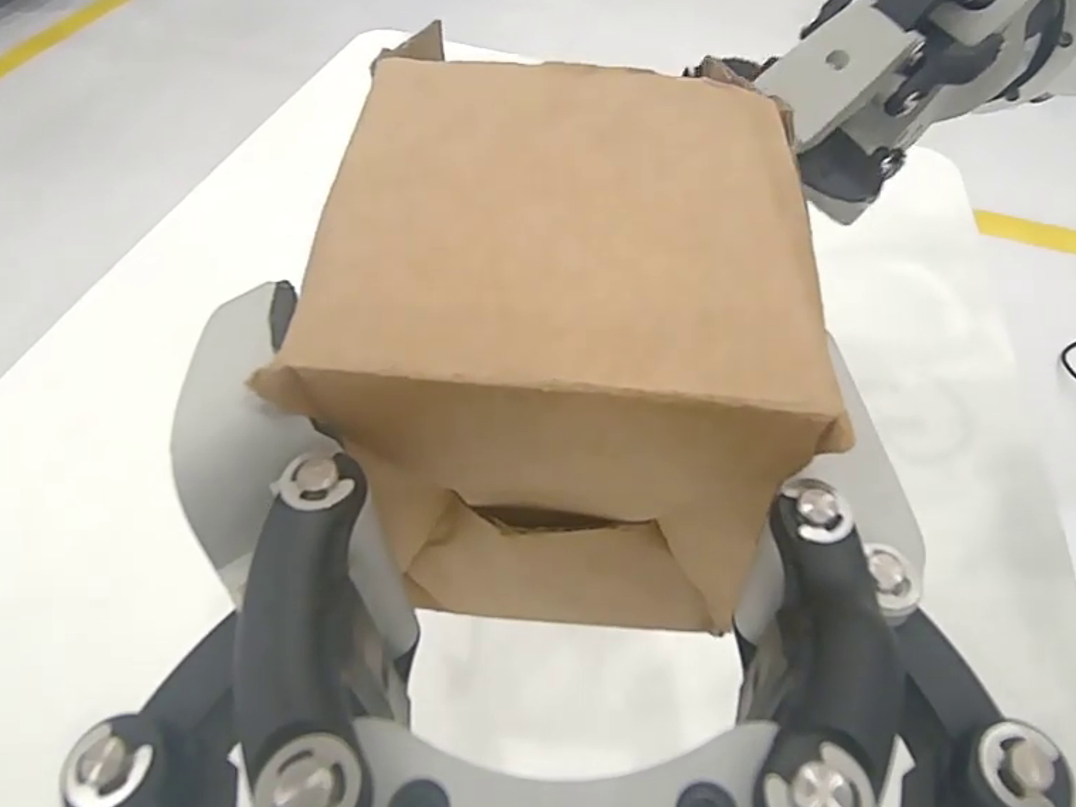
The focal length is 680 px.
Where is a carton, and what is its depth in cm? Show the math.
Location: (552, 244)
Edges: (292, 323), (833, 363)
Apparent span = sqrt((833 - 292)^2 + (363 - 323)^2) = 542 px
Actual span: about 7.3 cm
Depth = focal length * actual span / apparent span = 680 * 7.3 / 542 = 9.2 cm
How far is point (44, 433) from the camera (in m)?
0.34
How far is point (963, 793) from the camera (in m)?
0.07
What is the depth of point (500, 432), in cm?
9.3
